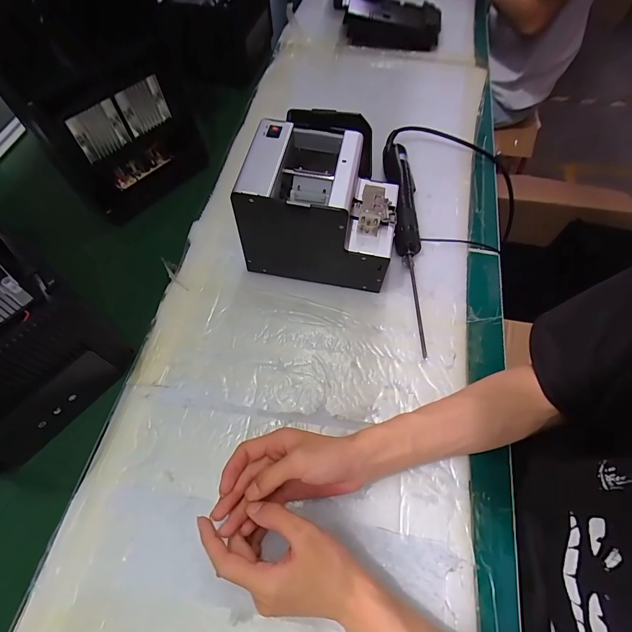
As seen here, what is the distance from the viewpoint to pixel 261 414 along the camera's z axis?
16.03 inches

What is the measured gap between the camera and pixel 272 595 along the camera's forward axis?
0.277 meters

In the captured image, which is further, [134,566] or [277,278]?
[277,278]

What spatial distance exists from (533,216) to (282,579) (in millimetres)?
1083

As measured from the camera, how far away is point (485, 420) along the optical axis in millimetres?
362

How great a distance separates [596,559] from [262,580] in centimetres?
25.1

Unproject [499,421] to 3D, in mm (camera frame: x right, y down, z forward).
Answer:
(183, 105, 363)

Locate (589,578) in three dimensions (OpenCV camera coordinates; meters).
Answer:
(0.205, 0.197, 0.274)

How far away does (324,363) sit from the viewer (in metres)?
0.437

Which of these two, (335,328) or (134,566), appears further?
(335,328)

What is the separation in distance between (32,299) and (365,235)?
36.7 centimetres

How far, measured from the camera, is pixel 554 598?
306 millimetres

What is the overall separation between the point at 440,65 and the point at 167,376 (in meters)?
0.736

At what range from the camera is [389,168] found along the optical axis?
0.606 m

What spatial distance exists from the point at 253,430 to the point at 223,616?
0.526ft

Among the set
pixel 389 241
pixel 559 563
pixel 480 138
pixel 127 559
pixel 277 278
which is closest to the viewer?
pixel 559 563

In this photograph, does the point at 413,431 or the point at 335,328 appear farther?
the point at 335,328

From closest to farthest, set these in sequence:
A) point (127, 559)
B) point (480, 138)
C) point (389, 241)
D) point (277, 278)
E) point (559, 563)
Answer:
point (559, 563)
point (127, 559)
point (389, 241)
point (277, 278)
point (480, 138)

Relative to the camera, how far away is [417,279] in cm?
49.8

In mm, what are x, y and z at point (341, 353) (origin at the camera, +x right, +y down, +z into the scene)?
(31, 45, 442)

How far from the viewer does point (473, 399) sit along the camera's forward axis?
36.5 cm

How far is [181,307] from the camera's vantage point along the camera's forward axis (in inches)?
18.56

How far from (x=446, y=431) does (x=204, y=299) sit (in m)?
0.326
